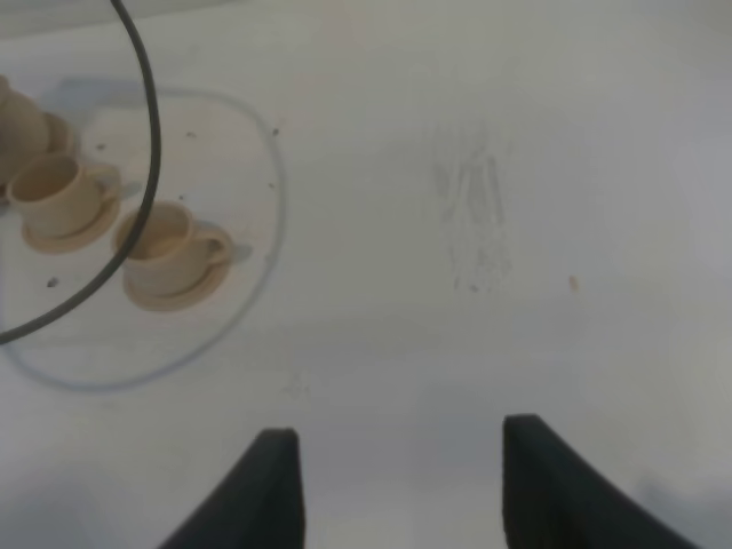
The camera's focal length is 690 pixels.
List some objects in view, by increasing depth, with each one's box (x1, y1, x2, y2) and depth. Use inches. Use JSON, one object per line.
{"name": "beige cup", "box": [113, 201, 233, 297], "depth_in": 16.5}
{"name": "beige cup", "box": [8, 153, 120, 239], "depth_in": 18.1}
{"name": "beige saucer", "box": [124, 262, 230, 312], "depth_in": 18.2}
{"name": "beige saucer", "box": [22, 198, 120, 254], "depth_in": 19.9}
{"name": "beige saucer", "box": [45, 112, 75, 154], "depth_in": 22.4}

